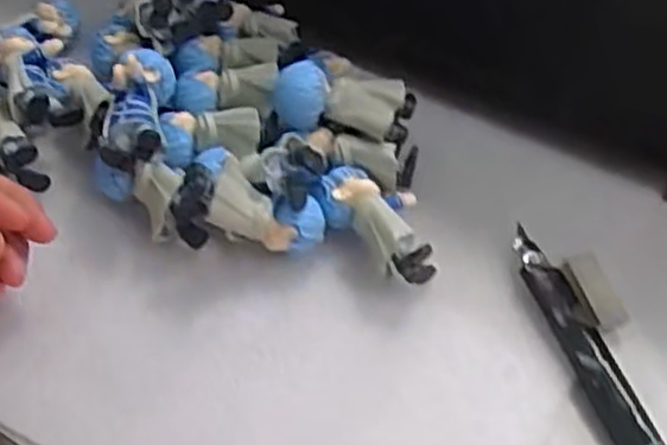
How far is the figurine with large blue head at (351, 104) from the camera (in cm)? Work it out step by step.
Opposite edges: (272, 92), (413, 108)
Real span ≈ 6.4 cm
Span in pixels = √((413 - 272)² + (108 - 92)²) = 142 px
Focal length ≈ 820 px
Depth = focal length · real span / span in pixels = 820 · 6.4 / 142 = 37.0 cm
